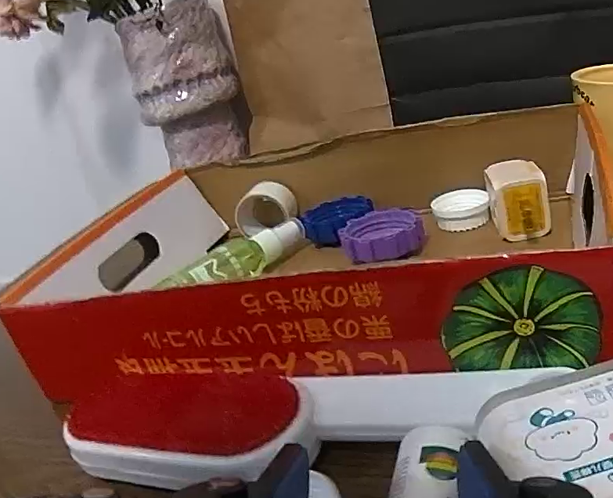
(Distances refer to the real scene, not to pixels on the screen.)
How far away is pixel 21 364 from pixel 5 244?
0.925 meters

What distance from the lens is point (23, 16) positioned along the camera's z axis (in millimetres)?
628

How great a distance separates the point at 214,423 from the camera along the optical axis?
0.223 metres

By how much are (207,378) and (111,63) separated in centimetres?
75.8

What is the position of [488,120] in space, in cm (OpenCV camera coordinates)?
(12.3, -9.2, 38.5)

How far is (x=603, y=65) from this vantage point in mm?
439

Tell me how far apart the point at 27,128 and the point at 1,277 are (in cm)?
44.0

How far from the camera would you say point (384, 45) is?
22.52 inches

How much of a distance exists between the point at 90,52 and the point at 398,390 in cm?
85.6

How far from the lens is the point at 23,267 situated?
1.208 m

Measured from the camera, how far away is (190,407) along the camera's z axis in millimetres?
237

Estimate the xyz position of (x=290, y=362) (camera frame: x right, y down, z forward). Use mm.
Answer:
(-7, 47, 241)

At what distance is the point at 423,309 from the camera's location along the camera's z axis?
20.7 centimetres

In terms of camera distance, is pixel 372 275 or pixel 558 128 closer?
pixel 372 275

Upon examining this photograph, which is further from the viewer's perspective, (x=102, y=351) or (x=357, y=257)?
(x=357, y=257)

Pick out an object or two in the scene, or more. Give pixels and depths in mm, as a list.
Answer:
- cotton-bud pack (612, 445): 130 mm
- red cardboard box (307, 327): 229 mm
- red-topped white brush (189, 429): 224 mm
- brown paper bag (307, 45): 648 mm

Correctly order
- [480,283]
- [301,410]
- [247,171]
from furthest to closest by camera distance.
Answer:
[247,171] → [301,410] → [480,283]

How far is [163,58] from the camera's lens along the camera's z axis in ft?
2.219
